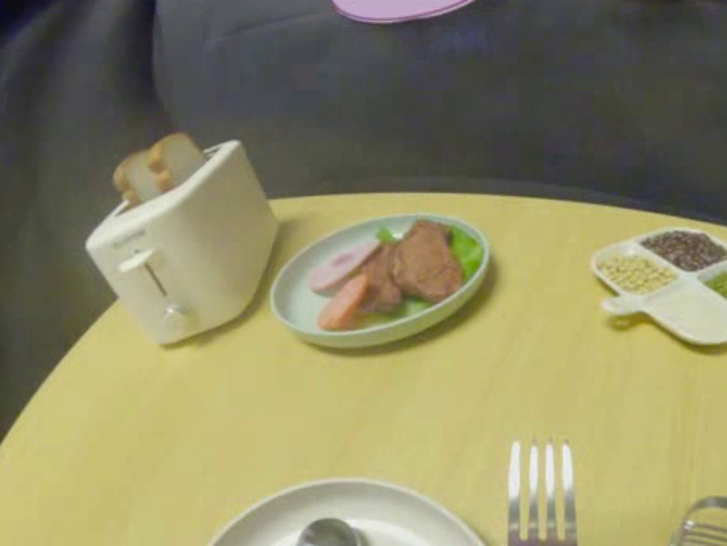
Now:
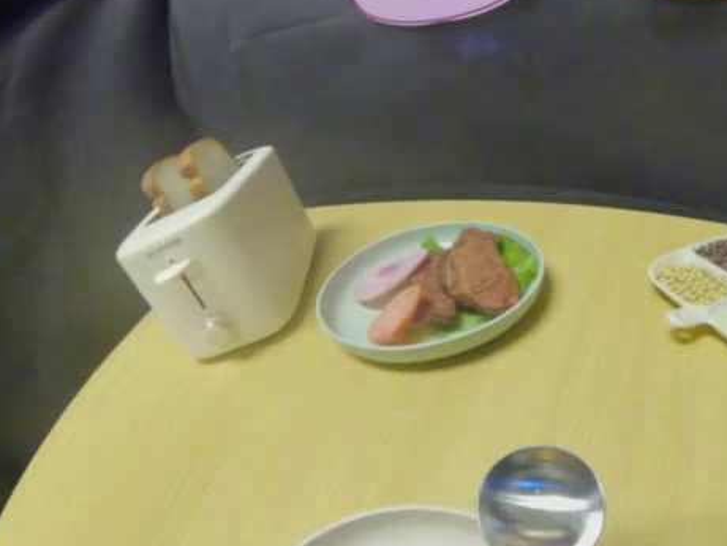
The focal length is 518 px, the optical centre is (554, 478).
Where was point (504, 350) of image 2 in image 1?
[445, 336]
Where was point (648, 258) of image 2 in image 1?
[592, 249]
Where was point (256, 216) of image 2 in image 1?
[219, 208]
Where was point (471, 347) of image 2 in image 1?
[413, 333]
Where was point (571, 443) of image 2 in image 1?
[502, 426]
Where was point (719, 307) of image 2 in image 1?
[658, 296]
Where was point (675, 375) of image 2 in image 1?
[609, 362]
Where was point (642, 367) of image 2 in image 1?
[577, 354]
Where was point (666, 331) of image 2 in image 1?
[603, 319]
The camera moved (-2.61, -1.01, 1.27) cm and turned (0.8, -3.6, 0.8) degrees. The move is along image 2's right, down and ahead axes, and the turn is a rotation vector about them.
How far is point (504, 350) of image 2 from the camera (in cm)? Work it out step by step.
Match in image 1: (445, 336)
Lens distortion: too large to triangulate
Depth by eye ≈ 40.3 cm
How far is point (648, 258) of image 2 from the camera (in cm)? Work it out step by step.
Match in image 1: (592, 249)
Lens distortion: too large to triangulate
Depth by eye ≈ 47.1 cm
